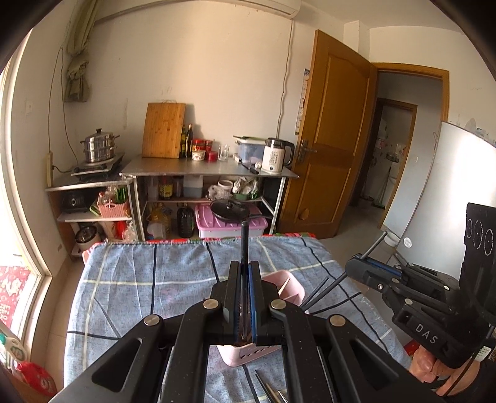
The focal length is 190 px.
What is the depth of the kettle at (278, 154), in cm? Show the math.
Physical span ≈ 23.4 cm
Endpoints: (275, 173), (281, 139)
Apparent span = √((281 − 275)² + (173 − 139)²) = 35 px
Depth = focal length × physical span ÷ apparent span = 190 × 23.4 ÷ 35 = 127.0 cm
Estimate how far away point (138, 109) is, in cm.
114.3
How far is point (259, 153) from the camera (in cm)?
139.4
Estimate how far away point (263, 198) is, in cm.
168.3
